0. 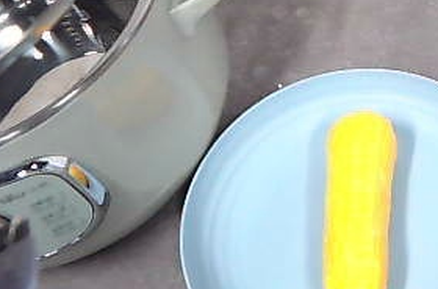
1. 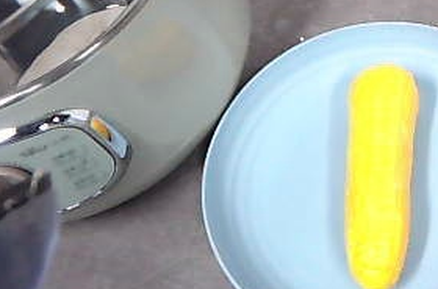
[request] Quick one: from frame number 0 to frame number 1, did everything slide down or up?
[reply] up
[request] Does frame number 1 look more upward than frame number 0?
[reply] no
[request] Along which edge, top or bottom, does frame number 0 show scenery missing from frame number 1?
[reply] top
